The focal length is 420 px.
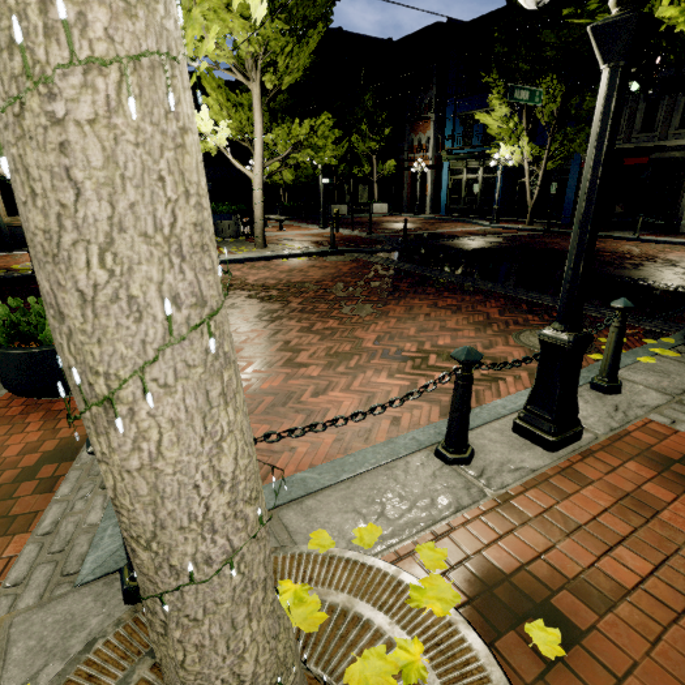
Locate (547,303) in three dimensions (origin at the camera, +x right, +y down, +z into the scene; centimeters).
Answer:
(374, -69, 742)

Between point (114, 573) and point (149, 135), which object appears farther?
point (114, 573)

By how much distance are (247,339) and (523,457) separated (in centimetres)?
409

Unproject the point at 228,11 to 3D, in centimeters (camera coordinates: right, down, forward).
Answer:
(-250, -741, 1011)

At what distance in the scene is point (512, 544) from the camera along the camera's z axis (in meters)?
2.18

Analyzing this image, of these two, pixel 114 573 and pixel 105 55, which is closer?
pixel 105 55

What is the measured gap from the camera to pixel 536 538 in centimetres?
221

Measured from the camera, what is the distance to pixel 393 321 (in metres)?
6.58

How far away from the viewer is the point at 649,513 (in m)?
2.36

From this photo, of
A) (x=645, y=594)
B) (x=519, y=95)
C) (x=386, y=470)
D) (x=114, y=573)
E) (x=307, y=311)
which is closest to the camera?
(x=645, y=594)

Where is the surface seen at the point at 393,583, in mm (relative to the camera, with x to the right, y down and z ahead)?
(253, 1185, 1956)

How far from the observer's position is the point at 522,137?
1993 cm

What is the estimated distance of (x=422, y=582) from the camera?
76.7 inches

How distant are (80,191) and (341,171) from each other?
104ft

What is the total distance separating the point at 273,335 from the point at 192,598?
5.21m

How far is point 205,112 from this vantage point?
11068mm

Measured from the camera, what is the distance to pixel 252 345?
572cm

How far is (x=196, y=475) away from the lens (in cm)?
86

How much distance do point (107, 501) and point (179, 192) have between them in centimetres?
255

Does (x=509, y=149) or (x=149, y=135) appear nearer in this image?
(x=149, y=135)

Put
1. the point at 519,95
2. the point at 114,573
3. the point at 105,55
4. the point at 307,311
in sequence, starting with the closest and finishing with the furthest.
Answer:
the point at 105,55 → the point at 114,573 → the point at 307,311 → the point at 519,95

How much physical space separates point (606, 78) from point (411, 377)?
2.99 meters

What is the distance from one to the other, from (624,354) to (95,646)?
5.33 m
